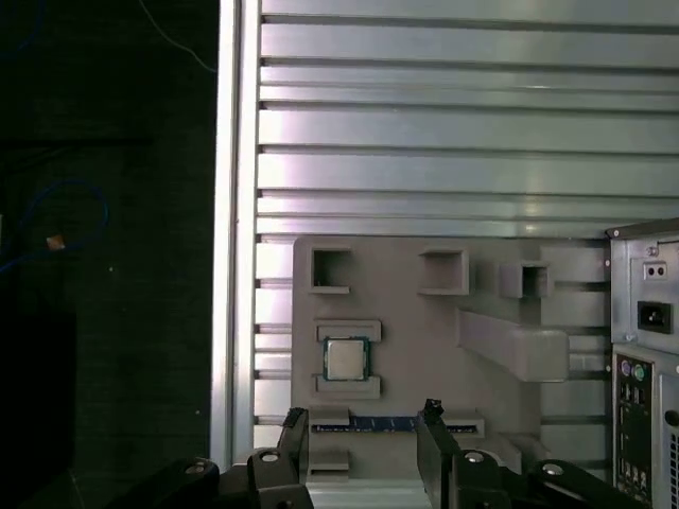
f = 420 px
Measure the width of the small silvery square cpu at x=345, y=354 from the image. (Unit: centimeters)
Around 3.7 cm, I'd say.
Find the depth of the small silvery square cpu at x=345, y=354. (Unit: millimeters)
The depth is 351 mm.
